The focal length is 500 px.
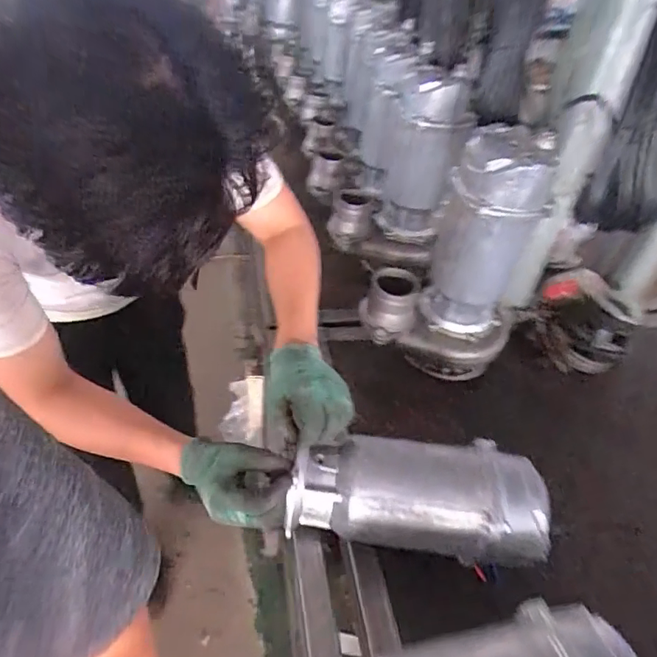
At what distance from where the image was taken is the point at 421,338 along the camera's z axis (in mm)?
831

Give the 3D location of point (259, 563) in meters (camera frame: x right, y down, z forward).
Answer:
(-0.190, 0.646, 1.379)

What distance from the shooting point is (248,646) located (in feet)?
4.084

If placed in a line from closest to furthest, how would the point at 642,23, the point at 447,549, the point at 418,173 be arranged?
1. the point at 447,549
2. the point at 642,23
3. the point at 418,173

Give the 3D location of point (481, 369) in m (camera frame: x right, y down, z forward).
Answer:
(0.261, 0.070, 0.857)

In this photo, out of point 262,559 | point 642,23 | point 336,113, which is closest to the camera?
point 642,23

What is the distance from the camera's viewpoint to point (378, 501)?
1.815ft

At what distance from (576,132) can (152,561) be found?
2.421 feet

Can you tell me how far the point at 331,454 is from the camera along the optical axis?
588 millimetres

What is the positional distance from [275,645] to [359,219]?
1052 mm

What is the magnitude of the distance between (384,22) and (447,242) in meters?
0.653

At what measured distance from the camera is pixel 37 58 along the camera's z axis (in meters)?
0.324

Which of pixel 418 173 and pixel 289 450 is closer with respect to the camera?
pixel 289 450

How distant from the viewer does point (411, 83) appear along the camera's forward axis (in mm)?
875

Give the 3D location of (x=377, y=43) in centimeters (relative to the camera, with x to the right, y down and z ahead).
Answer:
(12.0, -70.0, 122.9)

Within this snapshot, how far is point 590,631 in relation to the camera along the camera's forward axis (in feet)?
1.543

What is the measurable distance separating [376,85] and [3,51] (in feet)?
2.590

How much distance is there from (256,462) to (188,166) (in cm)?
31.9

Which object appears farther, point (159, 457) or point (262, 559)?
point (262, 559)

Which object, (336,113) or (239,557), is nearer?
(239,557)

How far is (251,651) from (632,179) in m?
1.291

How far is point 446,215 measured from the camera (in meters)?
1.012

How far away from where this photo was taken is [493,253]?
0.706 m
